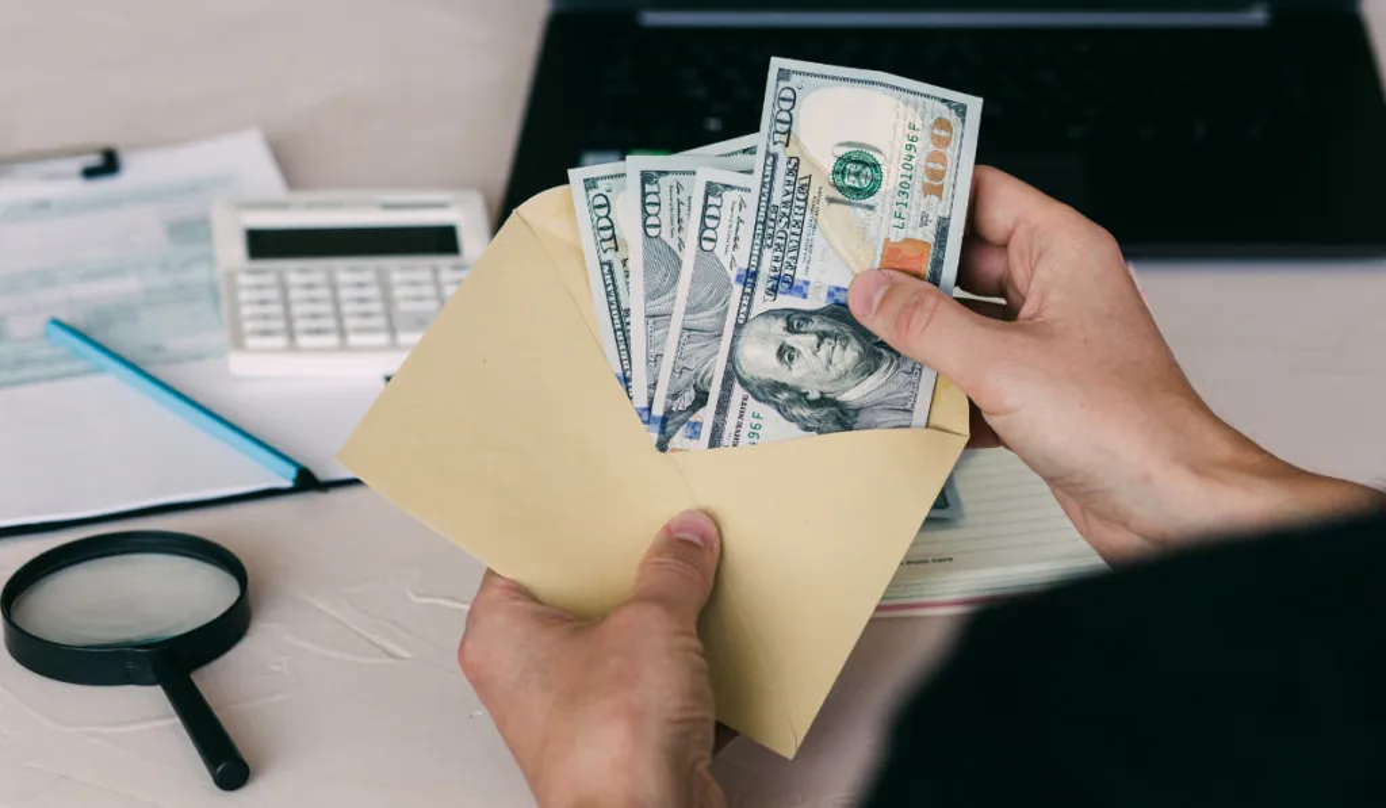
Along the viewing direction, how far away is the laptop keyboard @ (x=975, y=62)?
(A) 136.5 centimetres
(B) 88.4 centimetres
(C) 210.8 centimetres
(B) 88.4 centimetres

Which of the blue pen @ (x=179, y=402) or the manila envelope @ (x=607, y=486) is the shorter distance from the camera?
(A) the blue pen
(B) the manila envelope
(B) the manila envelope

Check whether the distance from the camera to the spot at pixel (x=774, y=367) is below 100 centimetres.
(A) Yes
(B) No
(A) Yes

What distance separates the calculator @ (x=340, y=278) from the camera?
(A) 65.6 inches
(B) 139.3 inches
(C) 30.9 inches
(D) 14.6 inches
(C) 30.9 inches

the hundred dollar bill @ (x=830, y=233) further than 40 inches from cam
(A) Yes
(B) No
(B) No

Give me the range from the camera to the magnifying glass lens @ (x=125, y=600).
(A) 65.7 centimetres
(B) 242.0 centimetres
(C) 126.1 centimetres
(A) 65.7 centimetres

